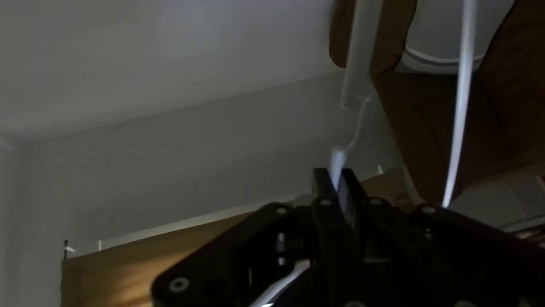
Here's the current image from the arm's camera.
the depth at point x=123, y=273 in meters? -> 1.4
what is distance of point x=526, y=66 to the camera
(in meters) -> 0.9
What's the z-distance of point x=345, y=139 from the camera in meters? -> 1.6
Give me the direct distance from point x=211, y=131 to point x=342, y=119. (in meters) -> 0.7
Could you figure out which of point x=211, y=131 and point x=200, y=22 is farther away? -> point x=211, y=131
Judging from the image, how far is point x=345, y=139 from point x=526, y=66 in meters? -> 0.8
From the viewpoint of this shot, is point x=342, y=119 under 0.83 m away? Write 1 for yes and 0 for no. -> 0
